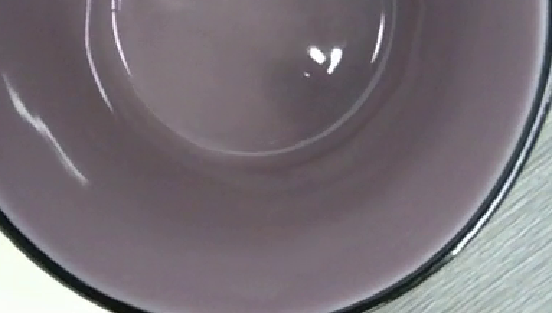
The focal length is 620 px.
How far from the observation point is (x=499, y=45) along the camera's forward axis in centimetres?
9.2

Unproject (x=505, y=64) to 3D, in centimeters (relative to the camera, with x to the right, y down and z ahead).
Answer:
(3.2, -1.3, 9.1)

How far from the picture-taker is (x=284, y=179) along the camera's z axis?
11.6cm

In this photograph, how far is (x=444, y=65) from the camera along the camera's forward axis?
0.338 feet

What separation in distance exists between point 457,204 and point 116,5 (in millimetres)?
71

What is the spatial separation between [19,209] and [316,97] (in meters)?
0.060

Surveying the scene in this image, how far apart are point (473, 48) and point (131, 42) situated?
0.062 m

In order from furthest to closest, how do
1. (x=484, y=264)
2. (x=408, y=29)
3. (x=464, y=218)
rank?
1. (x=484, y=264)
2. (x=408, y=29)
3. (x=464, y=218)

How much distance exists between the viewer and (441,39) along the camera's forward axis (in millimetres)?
103

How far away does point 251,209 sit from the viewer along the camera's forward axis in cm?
11.1

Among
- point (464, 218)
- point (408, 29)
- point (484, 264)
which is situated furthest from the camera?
point (484, 264)

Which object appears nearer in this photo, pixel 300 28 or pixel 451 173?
pixel 451 173

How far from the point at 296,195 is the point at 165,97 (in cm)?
3.3

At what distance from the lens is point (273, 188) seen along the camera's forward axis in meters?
0.115

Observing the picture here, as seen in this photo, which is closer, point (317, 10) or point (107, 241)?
point (107, 241)

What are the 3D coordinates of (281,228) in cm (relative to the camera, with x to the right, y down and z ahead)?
(0.1, 1.2, 10.6)

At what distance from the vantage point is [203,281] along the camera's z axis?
9.7 centimetres

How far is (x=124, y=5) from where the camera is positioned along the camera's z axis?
11.8 cm

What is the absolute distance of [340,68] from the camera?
12.2 centimetres

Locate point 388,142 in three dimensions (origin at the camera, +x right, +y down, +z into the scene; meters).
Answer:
(0.019, -0.002, 0.110)

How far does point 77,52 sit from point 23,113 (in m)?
0.018

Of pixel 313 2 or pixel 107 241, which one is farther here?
pixel 313 2

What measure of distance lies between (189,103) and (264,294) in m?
0.044
